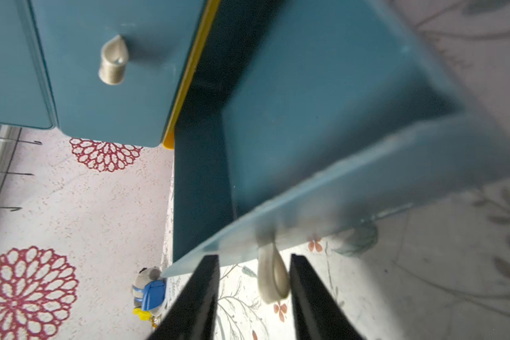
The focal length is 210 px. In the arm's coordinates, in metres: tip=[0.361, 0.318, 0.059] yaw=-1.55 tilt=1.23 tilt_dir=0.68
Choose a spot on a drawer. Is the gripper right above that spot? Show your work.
Drawer: pixel (92, 4)
Spot straight below the gripper: (261, 268)
Error right in the picture ≈ -0.004 m
Error up in the picture ≈ 0.106 m
Picture right, in the arm's axes = (cos(yaw), sin(yaw)) = (cos(-1.55), sin(-1.55)) = (0.021, -1.000)
Picture up, in the arm's axes = (-sin(yaw), cos(yaw)) = (1.000, 0.021)
Move = error right * picture right + error up * picture up = -0.004 * (0.021, -1.000) + 0.106 * (1.000, 0.021) = (0.106, 0.006) m
Goal = tip + move = (0.361, 0.318) + (0.106, 0.006) = (0.467, 0.324) m
Length of the move = sqrt(0.106^2 + 0.006^2) = 0.106 m
Lined up (within 0.02 m)? 0.106 >= 0.02, so no
